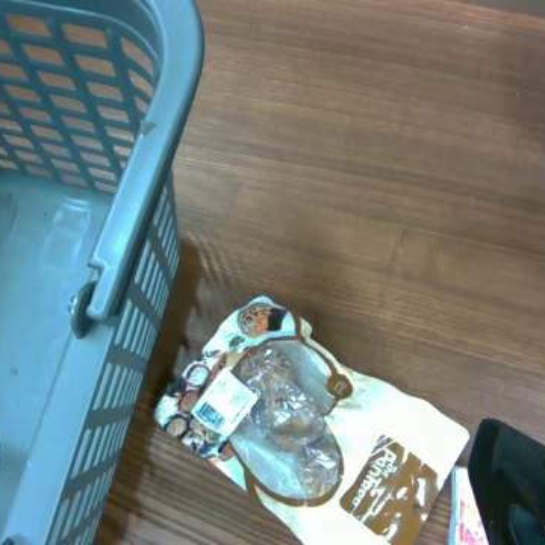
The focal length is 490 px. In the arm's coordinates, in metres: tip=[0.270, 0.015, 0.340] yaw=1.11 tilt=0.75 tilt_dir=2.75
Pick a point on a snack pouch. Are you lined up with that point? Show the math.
Snack pouch: pixel (338, 448)
Going straight down, the gripper lands at: (248, 428)
Error right in the picture ~ 0.074 m
Error up in the picture ~ -0.016 m
Picture right, in the arm's axes = (cos(yaw), sin(yaw)) = (cos(1.11), sin(1.11)) = (0.445, 0.896)
Picture up, in the arm's axes = (-sin(yaw), cos(yaw)) = (-0.896, 0.445)
Move = error right * picture right + error up * picture up = 0.074 * (0.445, 0.896) + (-0.016) * (-0.896, 0.445) = (0.047, 0.059) m
Target = tip + move = (0.270, 0.015) + (0.047, 0.059) = (0.317, 0.074) m
Distance to move = sqrt(0.047**2 + 0.059**2) = 0.075 m
Lined up (within 0.02 m)? 0.075 >= 0.02, so no
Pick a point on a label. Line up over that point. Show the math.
Label: pixel (227, 400)
Going straight down, the gripper lands at: (248, 428)
Error right in the picture ~ -0.017 m
Error up in the picture ~ 0.023 m
Picture right, in the arm's axes = (cos(yaw), sin(yaw)) = (cos(1.11), sin(1.11)) = (0.445, 0.896)
Picture up, in the arm's axes = (-sin(yaw), cos(yaw)) = (-0.896, 0.445)
Move = error right * picture right + error up * picture up = -0.017 * (0.445, 0.896) + 0.023 * (-0.896, 0.445) = (-0.028, -0.005) m
Target = tip + move = (0.270, 0.015) + (-0.028, -0.005) = (0.242, 0.010) m
Distance to move = sqrt((-0.028)**2 + (-0.005)**2) = 0.028 m
Lined up already (within 0.02 m)? 0.028 >= 0.02, so no
